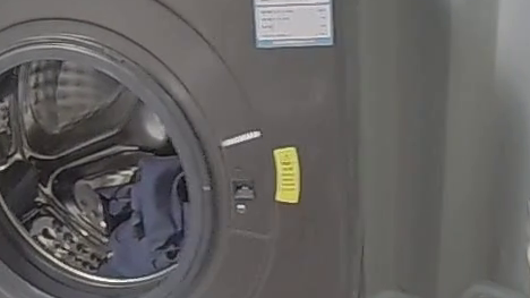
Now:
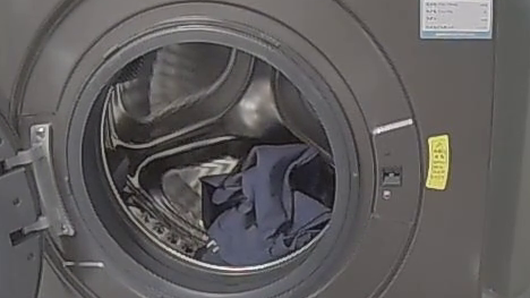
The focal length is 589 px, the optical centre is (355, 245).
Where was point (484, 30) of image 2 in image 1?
[323, 36]
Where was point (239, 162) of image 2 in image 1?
[132, 173]
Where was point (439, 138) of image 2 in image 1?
[286, 150]
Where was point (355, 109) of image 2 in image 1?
[202, 121]
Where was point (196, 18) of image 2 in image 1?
[48, 36]
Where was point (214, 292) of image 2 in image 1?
out of view
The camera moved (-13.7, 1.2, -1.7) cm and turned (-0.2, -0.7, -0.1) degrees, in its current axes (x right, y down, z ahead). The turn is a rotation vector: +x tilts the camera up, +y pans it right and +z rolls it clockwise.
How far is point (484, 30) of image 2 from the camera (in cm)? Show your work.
In image 1: (323, 36)
Lens distortion: too large to triangulate
Depth by eye ≈ 51.5 cm
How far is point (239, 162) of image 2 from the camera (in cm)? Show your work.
In image 1: (132, 173)
Lens distortion: too large to triangulate
Depth by eye ≈ 81.6 cm
